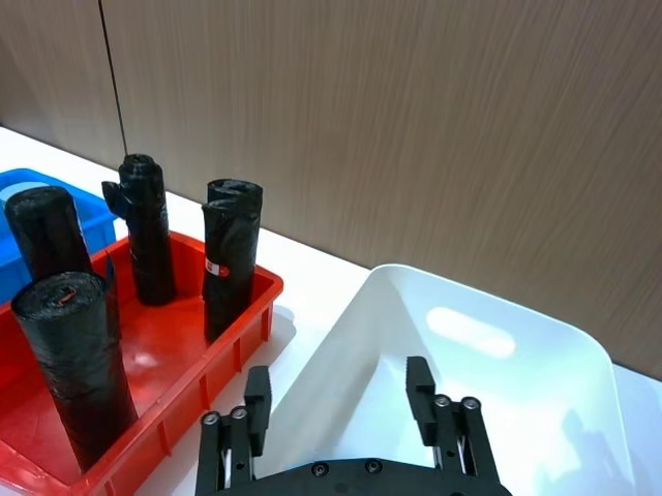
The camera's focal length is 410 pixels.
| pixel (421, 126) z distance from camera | 0.428m |
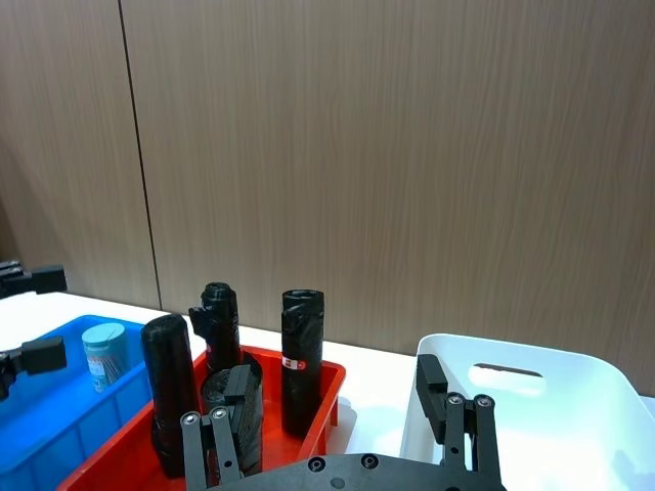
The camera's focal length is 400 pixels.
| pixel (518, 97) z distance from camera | 0.467m |
